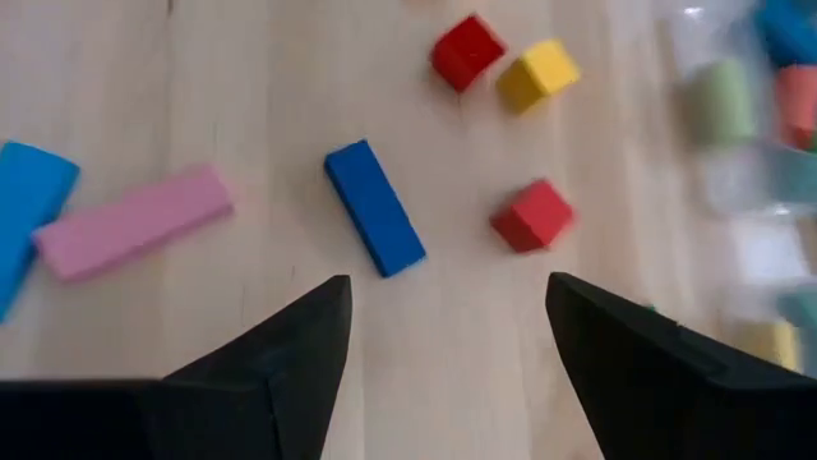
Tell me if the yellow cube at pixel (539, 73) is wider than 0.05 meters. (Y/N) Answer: N
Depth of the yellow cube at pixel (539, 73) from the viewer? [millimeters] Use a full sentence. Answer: The yellow cube at pixel (539, 73) has a depth from the camera of 245 millimeters.
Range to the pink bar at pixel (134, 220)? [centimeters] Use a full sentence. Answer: The distance from the camera to the pink bar at pixel (134, 220) is 18.4 centimeters.
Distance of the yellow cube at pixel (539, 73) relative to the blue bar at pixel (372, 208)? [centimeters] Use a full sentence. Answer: The distance separating the blue bar at pixel (372, 208) and the yellow cube at pixel (539, 73) is roughly 13.0 centimeters.
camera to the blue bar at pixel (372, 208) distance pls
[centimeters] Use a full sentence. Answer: The blue bar at pixel (372, 208) sits 21.7 centimeters from the camera.
